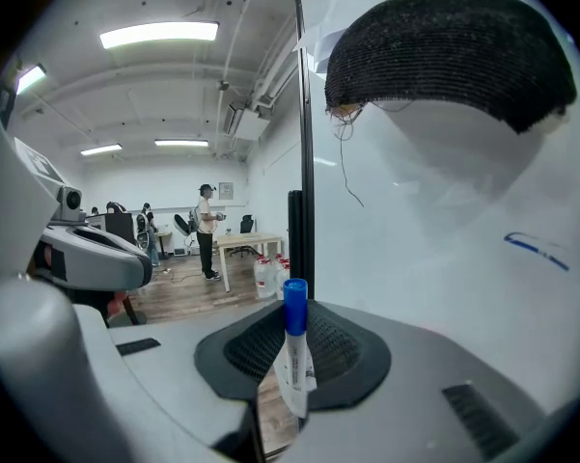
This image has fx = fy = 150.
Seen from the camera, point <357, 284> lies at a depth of 0.111 meters.
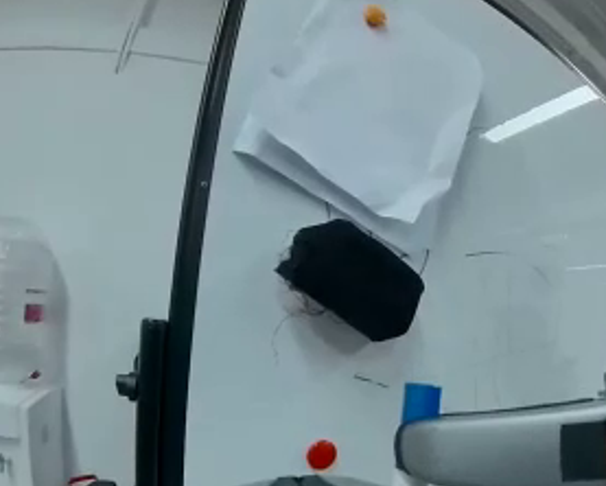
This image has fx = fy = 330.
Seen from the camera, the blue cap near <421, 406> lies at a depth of 0.123 meters.
